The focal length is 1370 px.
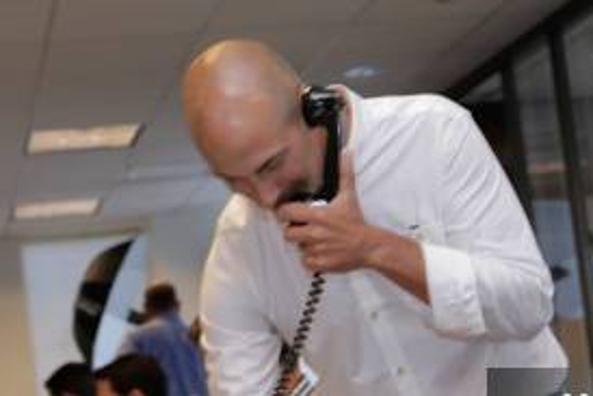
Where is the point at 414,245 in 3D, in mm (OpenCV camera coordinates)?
(157, 63, 1813)

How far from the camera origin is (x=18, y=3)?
537 centimetres

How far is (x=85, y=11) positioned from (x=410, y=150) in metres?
3.70

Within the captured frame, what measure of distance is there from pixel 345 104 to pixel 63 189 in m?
8.31

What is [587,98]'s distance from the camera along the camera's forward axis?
654 centimetres

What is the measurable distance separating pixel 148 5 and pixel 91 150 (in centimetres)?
320

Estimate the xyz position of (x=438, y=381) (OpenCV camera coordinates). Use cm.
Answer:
(22, 28, 208)

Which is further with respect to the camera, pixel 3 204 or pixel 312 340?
pixel 3 204

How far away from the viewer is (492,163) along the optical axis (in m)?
2.13

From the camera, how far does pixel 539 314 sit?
6.46 feet

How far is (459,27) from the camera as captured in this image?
6714 millimetres

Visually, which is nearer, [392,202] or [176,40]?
[392,202]

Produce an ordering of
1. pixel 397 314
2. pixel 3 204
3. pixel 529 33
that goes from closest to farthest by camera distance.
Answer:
pixel 397 314 → pixel 529 33 → pixel 3 204

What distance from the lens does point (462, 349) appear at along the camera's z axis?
2108 millimetres

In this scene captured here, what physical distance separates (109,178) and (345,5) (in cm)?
417

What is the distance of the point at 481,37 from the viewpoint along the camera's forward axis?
23.0 ft

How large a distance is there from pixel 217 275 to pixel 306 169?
1.26 feet

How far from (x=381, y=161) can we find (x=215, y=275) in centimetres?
33

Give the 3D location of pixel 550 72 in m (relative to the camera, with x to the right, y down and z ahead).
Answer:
(1.28, -0.63, 6.90)

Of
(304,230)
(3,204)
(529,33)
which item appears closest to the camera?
(304,230)

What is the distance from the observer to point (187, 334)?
6.65 meters

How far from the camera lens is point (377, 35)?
6646mm
